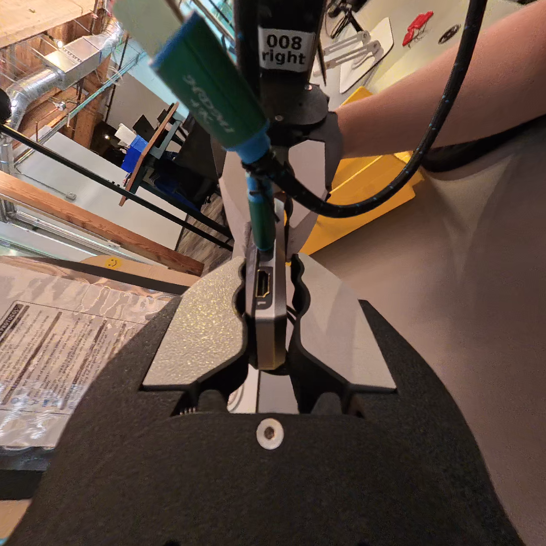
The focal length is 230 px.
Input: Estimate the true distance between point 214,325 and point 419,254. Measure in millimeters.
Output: ~309 millimeters
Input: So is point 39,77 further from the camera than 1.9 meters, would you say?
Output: yes
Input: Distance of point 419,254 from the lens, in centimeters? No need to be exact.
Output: ~30 centimeters
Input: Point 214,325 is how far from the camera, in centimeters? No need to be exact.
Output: ~8 centimeters
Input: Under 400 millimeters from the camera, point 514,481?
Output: yes
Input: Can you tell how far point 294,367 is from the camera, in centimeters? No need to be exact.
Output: ~8 centimeters
